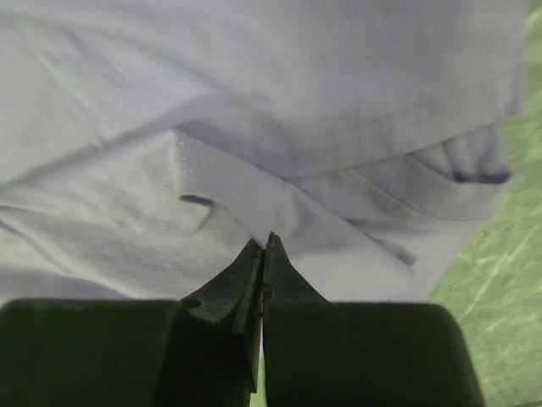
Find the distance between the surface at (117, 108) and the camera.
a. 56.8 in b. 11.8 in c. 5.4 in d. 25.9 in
c
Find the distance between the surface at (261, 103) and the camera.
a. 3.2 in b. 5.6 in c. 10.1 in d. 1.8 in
b
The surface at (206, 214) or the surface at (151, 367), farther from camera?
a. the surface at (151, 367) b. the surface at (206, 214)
b
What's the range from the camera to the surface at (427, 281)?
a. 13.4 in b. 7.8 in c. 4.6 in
b
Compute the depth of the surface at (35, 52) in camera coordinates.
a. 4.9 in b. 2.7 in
a
